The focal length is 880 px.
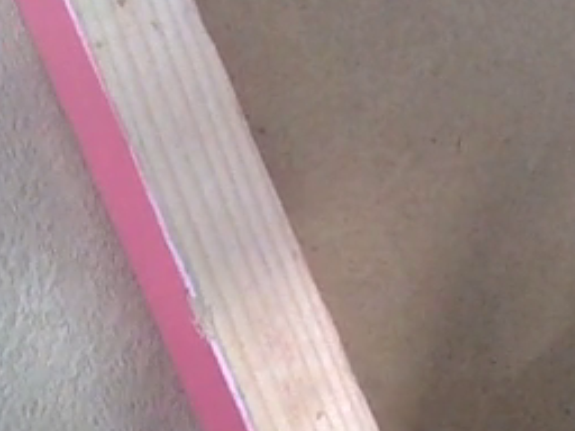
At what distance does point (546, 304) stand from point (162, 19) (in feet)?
0.230

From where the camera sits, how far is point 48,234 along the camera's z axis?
0.107m

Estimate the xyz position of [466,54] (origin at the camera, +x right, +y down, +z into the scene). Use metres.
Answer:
(0.027, -0.024, 0.135)

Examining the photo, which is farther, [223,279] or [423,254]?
[423,254]

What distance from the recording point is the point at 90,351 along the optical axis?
106mm

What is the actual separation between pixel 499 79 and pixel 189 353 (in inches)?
2.66

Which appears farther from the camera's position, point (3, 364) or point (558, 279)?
point (558, 279)

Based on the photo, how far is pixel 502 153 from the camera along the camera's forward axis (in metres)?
0.134

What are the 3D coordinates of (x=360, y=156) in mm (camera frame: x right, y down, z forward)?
(10, -8, 124)

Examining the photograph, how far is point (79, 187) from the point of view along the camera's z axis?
11.0 centimetres

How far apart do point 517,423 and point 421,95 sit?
50mm

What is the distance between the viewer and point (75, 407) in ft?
0.340

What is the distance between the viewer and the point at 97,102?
0.098 metres

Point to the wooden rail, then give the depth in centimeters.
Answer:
(230,286), 9.4 centimeters

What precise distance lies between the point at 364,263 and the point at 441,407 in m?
0.023

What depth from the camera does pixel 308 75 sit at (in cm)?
12.3

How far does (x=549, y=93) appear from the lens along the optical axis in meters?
0.140
